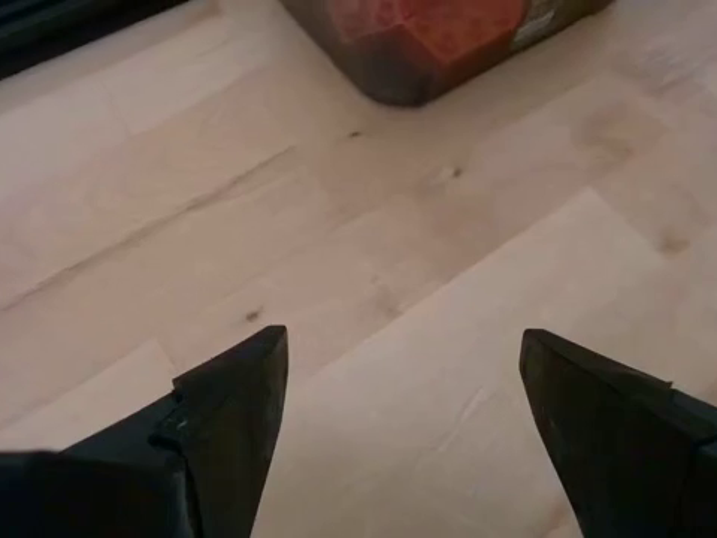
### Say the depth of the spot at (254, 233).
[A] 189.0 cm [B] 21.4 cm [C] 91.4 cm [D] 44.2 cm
[B]

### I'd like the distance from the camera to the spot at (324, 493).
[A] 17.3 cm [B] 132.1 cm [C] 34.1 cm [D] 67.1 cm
[A]

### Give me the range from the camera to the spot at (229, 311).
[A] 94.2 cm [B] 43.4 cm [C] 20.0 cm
[C]

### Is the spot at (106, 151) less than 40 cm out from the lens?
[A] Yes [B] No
[A]

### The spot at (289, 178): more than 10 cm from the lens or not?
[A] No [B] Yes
[B]

